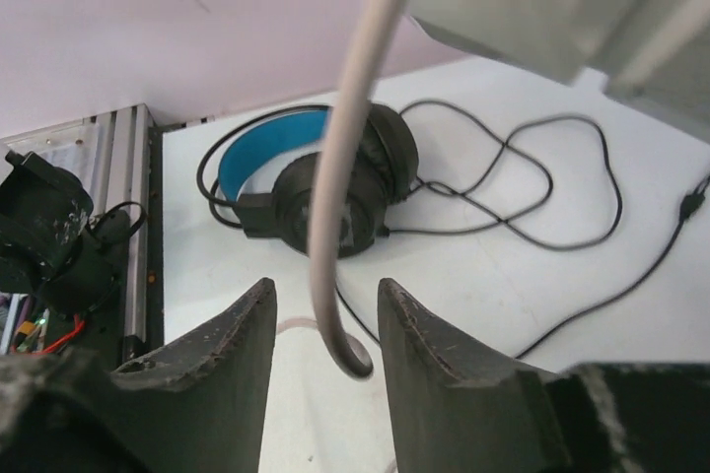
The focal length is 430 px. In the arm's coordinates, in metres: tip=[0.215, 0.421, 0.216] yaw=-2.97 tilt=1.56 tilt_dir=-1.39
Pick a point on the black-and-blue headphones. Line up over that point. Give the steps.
Black-and-blue headphones: at (272, 212)
Spot straight below the gripper: (362, 437)
Offset right in the image: about -0.064 m
Offset up in the image: about 0.163 m
Image right, in the arm's axes = (cos(yaw), sin(yaw)) = (cos(-2.97), sin(-2.97)) = (-0.985, -0.171)
Image up, in the arm's axes = (-sin(yaw), cos(yaw)) = (0.171, -0.985)
Move = offset right * image right + offset up * image up = -0.064 * (-0.985, -0.171) + 0.163 * (0.171, -0.985) = (0.091, -0.150) m
Goal = tip + move = (0.215, 0.421) + (0.091, -0.150) = (0.306, 0.271) m
Length of the move = sqrt(0.091^2 + (-0.150)^2) = 0.175 m
Lined up before the move (within 0.02 m)? 0.175 >= 0.02, so no
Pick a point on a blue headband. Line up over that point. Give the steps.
Blue headband: at (293, 130)
Spot straight below the gripper: (362, 437)
Offset right in the image: about -0.061 m
Offset up in the image: about 0.317 m
Image right, in the arm's axes = (cos(yaw), sin(yaw)) = (cos(-2.97), sin(-2.97)) = (-0.985, -0.171)
Image up, in the arm's axes = (-sin(yaw), cos(yaw)) = (0.171, -0.985)
Move = offset right * image right + offset up * image up = -0.061 * (-0.985, -0.171) + 0.317 * (0.171, -0.985) = (0.114, -0.302) m
Goal = tip + move = (0.215, 0.421) + (0.114, -0.302) = (0.329, 0.119) m
Length of the move = sqrt(0.114^2 + (-0.302)^2) = 0.323 m
Lined up before the move (within 0.02 m)? 0.323 >= 0.02, so no
